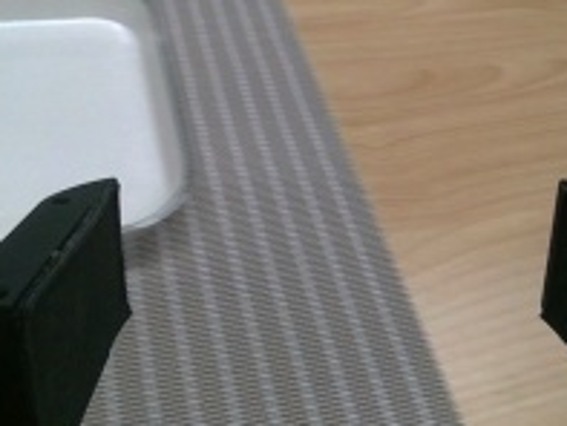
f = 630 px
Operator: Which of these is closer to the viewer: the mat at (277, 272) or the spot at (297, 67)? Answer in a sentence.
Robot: Of the mat at (277, 272) and the spot at (297, 67), the one in front from the camera's view is the mat at (277, 272).
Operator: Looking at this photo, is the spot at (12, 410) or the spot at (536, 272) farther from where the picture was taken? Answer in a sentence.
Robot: Between the spot at (12, 410) and the spot at (536, 272), the one lying at greater depth is the spot at (536, 272).
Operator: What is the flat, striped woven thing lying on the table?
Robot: a placemat
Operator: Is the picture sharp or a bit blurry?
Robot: It's rather blurry and low in detail.
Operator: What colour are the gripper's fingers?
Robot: black
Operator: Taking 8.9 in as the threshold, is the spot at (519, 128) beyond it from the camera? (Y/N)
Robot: Y
